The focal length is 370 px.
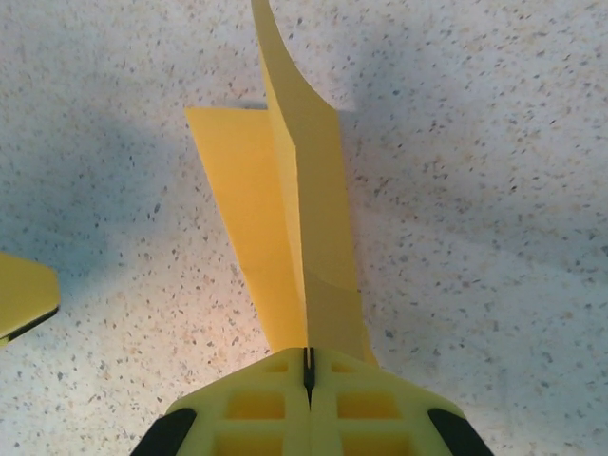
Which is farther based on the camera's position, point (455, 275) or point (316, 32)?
point (316, 32)

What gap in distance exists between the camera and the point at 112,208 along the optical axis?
22.3cm

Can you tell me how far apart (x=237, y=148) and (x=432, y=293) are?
0.425ft

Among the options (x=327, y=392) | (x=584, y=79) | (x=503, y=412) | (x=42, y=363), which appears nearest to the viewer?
(x=327, y=392)

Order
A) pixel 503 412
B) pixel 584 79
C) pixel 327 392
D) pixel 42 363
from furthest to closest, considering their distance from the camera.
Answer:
pixel 42 363 > pixel 584 79 > pixel 503 412 > pixel 327 392

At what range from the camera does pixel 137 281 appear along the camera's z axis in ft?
0.675

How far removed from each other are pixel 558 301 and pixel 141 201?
0.717 feet

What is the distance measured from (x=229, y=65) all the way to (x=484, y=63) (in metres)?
0.146

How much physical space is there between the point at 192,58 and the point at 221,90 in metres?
0.036

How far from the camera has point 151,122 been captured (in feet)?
0.765

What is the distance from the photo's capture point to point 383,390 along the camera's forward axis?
6.9cm

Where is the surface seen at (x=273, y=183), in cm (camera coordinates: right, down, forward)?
(-1.7, -2.6, 19.8)

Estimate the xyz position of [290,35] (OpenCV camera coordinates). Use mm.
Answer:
(-9, -119, 224)

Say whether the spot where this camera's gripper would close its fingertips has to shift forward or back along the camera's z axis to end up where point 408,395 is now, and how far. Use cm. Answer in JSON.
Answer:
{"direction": "back", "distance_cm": 2.7}

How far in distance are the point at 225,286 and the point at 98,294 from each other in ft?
0.258

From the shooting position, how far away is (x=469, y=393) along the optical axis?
154 millimetres

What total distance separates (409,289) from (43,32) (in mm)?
326

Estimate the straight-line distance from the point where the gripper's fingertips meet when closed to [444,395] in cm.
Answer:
9.2

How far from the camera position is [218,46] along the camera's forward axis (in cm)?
23.6

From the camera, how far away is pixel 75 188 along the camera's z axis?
23.4cm

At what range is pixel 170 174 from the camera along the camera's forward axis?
0.219 meters

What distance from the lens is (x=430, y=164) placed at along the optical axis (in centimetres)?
18.3

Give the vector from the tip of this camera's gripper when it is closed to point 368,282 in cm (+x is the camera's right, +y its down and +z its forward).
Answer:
(2.8, -1.1, 8.3)

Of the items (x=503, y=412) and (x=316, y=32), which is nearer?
(x=503, y=412)

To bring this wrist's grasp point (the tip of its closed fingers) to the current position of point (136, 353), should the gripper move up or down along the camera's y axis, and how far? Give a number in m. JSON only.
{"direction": "down", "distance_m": 0.030}

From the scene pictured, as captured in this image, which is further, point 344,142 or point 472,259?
point 344,142

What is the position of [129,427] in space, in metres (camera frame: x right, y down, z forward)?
(-0.088, 0.099, 0.185)
